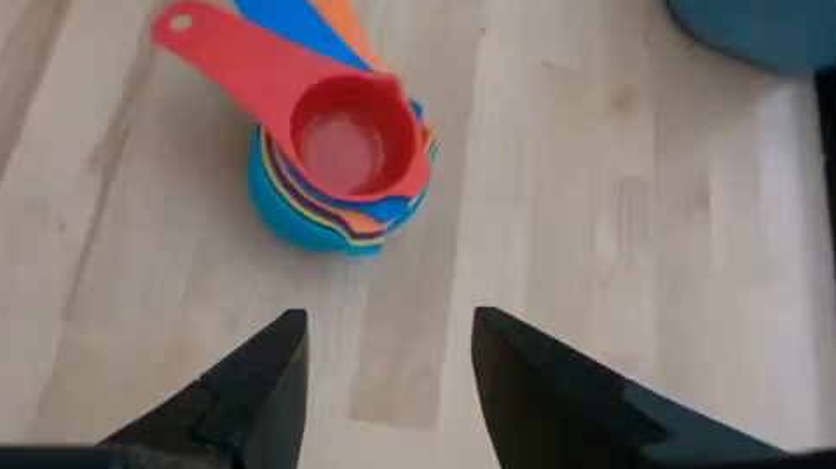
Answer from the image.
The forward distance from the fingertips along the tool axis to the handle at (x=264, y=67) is 15.5 cm.
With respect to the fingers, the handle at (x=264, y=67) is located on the left.
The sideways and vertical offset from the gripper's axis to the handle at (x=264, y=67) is 4.1 cm to the left and 3.8 cm up.
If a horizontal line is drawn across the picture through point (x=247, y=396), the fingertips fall above it.
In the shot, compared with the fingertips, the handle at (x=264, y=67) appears higher.
